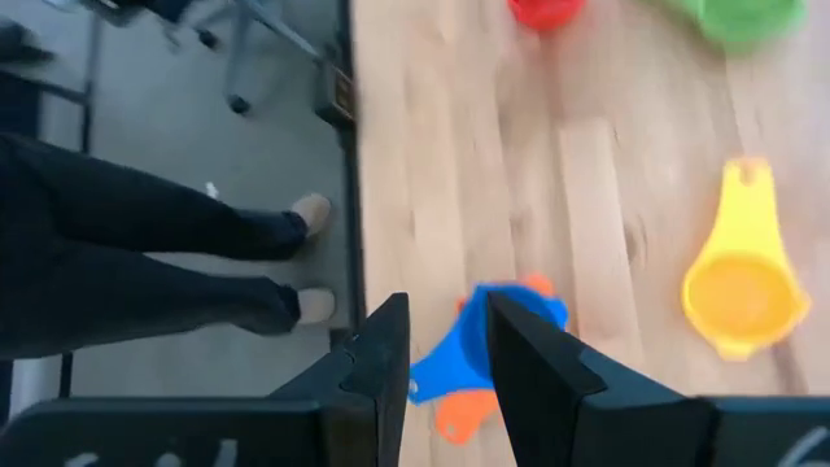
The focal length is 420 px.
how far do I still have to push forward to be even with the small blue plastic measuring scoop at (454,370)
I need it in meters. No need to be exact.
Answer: 0.17 meters
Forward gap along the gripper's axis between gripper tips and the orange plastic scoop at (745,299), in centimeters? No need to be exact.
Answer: 16 centimeters
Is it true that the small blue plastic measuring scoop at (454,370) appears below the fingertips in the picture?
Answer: Yes
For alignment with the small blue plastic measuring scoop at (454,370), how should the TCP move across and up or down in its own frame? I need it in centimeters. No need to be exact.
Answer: Right by 2 centimeters / down by 15 centimeters
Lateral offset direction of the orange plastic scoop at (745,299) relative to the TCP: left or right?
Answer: Right
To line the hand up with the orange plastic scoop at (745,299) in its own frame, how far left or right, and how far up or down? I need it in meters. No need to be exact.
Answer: Right by 0.23 meters / down by 0.09 meters
